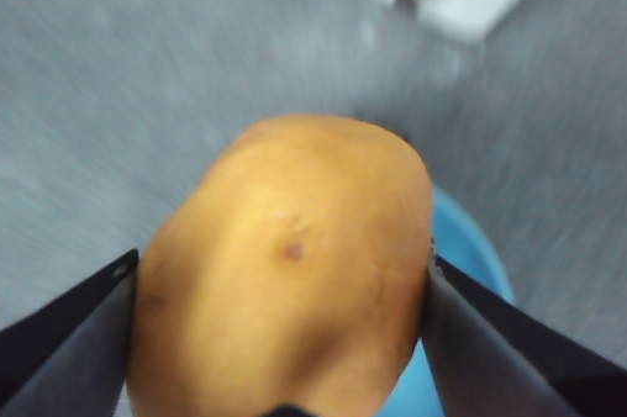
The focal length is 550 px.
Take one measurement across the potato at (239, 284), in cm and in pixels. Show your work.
Real span: about 5.6 cm
Endpoints: (138, 274), (420, 302)
Span in the image = sqrt((420 - 138)^2 + (302 - 274)^2) = 283 px
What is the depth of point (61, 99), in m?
0.259
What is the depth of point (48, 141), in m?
0.255
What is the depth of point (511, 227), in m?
0.247
